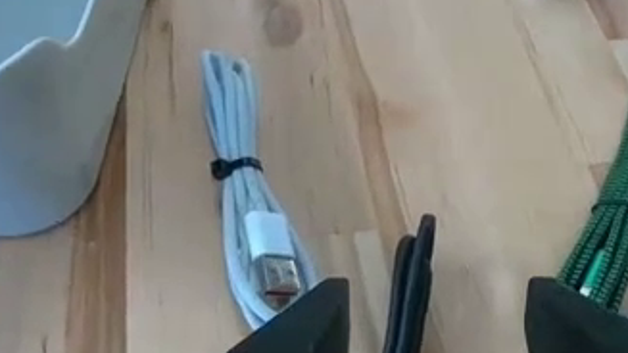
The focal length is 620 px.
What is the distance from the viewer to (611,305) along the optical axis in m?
0.20

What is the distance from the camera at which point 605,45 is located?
0.957 ft

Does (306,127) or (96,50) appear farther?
(306,127)

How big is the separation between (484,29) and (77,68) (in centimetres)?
18.3

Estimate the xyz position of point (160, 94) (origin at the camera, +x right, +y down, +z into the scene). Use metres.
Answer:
(-0.060, -0.032, 0.260)

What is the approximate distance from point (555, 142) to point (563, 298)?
0.18 m

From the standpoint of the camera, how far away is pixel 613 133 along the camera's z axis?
0.857ft

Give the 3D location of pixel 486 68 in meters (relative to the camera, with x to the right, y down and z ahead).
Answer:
(0.079, -0.050, 0.278)

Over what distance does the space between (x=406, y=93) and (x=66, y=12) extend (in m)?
0.15

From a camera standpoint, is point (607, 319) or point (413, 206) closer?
point (607, 319)

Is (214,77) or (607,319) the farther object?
(214,77)

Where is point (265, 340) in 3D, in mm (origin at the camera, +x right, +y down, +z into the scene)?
(-6, 21, 81)

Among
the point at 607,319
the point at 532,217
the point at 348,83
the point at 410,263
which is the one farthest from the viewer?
the point at 348,83

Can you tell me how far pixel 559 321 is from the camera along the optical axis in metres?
0.08

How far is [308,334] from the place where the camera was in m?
0.08

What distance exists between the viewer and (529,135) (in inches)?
10.17

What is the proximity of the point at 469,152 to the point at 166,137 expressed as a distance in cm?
12.0

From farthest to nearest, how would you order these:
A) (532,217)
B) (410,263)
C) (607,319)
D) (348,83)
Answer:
(348,83), (532,217), (410,263), (607,319)

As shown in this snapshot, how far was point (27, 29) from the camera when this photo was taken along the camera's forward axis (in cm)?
27.4

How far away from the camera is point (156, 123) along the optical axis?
0.25 meters

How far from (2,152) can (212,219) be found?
71 mm

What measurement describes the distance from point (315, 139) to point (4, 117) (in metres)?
0.11

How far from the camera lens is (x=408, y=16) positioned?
0.964ft
